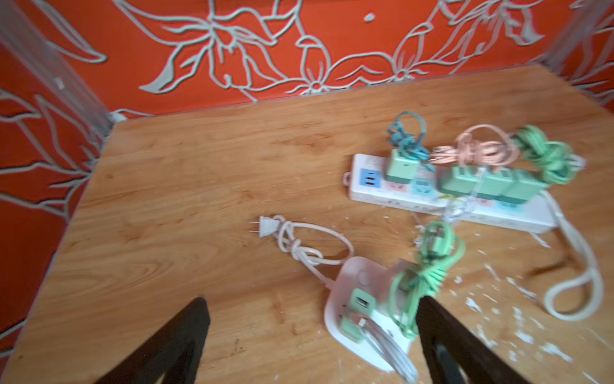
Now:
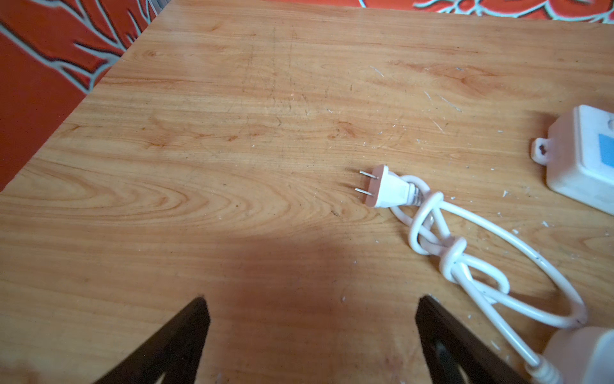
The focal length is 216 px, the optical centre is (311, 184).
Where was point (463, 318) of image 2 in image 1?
[308, 275]
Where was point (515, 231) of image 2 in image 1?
[333, 226]
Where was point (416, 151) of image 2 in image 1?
[286, 197]
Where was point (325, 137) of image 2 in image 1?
[235, 203]
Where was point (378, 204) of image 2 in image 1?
[262, 235]
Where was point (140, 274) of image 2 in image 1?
[144, 312]
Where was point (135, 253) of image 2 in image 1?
[138, 303]
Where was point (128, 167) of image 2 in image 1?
[118, 258]
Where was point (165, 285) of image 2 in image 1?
[159, 313]
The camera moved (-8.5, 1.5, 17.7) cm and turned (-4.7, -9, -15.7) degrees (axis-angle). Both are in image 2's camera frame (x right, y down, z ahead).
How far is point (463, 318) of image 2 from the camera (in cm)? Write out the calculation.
Match in image 1: (308, 275)
Lens distortion: small, but non-square pixels can throw off triangulation
Depth ≈ 14.1 cm
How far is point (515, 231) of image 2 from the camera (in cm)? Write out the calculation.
Match in image 1: (333, 226)
Lens distortion: small
Without the rotation = (333, 226) rotated by (4.7, 9, 15.7) degrees = (357, 218)
Shift in x = 357 − 515 = -158 px
Pixels from centre = 357 − 311 = 46 px
Depth = (focal length × move right − pixels from centre × move ahead) ÷ shift = (216 × (-8.5) − 46 × 17.7) ÷ (-158) = (-1836 − 814.2) ÷ (-158) = -2650.2 ÷ (-158) = 16.8 cm
